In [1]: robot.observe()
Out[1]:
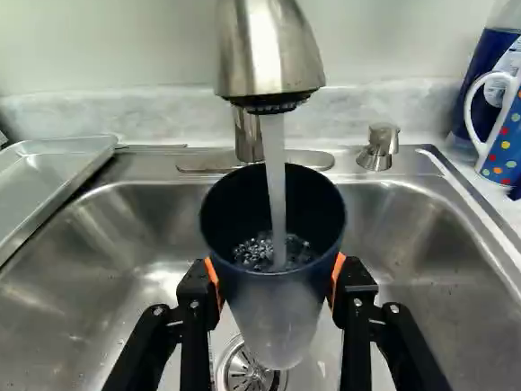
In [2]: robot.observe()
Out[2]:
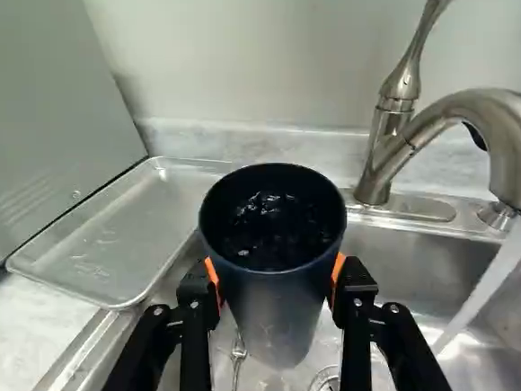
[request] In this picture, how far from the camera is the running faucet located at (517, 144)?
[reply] 11.0 centimeters
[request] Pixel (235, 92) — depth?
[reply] 43.8 centimeters
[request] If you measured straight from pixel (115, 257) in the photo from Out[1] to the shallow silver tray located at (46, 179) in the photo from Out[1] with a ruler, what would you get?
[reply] 17.5 centimeters
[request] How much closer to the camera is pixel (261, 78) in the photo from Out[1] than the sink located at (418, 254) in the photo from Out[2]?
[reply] 24.3 centimeters
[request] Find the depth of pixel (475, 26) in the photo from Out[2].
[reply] 28.0 centimeters
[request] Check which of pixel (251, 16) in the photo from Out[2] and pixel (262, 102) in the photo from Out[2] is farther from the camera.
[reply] Pixel (262, 102) in the photo from Out[2]
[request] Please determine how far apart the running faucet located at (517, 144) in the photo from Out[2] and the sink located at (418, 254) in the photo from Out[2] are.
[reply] 27.4 centimeters
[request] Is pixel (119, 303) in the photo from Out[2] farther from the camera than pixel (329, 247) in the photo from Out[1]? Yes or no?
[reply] Yes
